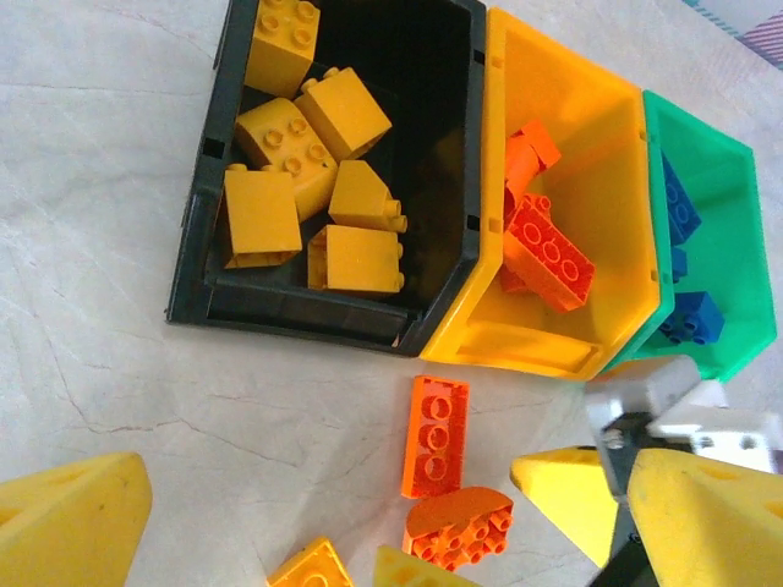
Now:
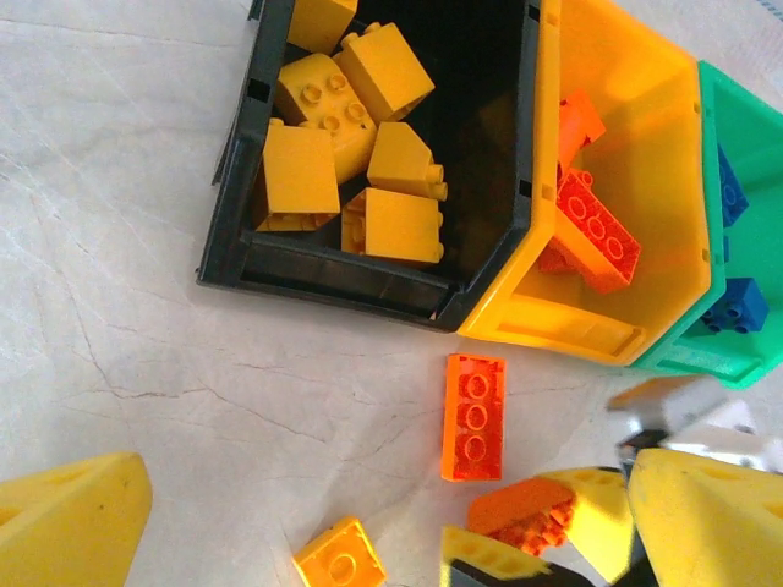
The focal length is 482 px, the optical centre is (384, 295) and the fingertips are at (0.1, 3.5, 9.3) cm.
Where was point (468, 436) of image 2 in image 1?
[429, 456]
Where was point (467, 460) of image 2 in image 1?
[428, 479]
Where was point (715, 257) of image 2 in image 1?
[663, 276]
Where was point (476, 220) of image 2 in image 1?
[433, 250]
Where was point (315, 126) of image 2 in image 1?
[276, 169]
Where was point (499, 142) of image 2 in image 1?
[450, 177]
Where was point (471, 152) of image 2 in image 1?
[429, 185]
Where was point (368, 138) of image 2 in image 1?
[330, 176]
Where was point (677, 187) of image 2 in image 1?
[626, 210]
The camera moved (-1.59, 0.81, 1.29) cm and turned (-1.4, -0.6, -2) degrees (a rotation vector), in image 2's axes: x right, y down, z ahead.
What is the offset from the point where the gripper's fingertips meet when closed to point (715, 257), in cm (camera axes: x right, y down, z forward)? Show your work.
Match in image 1: (663, 276)
Lens distortion: small
With the camera's turn undone = (663, 276) rotated by (1.4, 0.6, 2) degrees = (671, 274)
Parallax in x = 671 − 715 = -44 px
Pixels from centre = 671 − 384 = 287 px
Depth = (focal length × move right − pixels from centre × move ahead) ÷ parallax = (482 × (-1.59) − 287 × 1.29) ÷ (-44) = (-766.38 − 370.23) ÷ (-44) = -1136.61 ÷ (-44) = 25.8 cm
Right of the camera ≈ 17.9 cm
Down from the camera ≈ -2.0 cm
From the fingertips = (right, down, depth) − fingertips = (17.9, -2.0, 25.8) − (0.1, 3.5, 9.3) = (17.8, -5.5, 16.5) cm
Would closing now pinch that exact spot? no
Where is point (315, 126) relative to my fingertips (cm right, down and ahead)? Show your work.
Match in image 1: (276, 169)
Lens distortion: small
With the camera's turn undone = (276, 169) rotated by (1.4, 0.6, 2) degrees = (285, 153)
Parallax in x = 285 − 315 = -30 px
Pixels from centre = 285 − 384 = -99 px
Depth = (focal length × move right − pixels from centre × move ahead) ÷ parallax = (482 × (-1.59) − (-99) × 1.29) ÷ (-30) = (-766.38 − (-127.71)) ÷ (-30) = -638.67 ÷ (-30) = 21.3 cm
Right of the camera = (x − centre x) × depth ÷ focal length = (315 − 384) × 21.3 ÷ 482 = -3.0 cm
Down from the camera = (y − centre y) × depth ÷ focal length = (126 − 295) × 21.3 ÷ 482 = -7.5 cm
From the fingertips = (right, down, depth) − fingertips = (-3.0, -7.5, 21.3) − (0.1, 3.5, 9.3) = (-3.1, -11.0, 12.0) cm
Would closing now pinch that exact spot? no
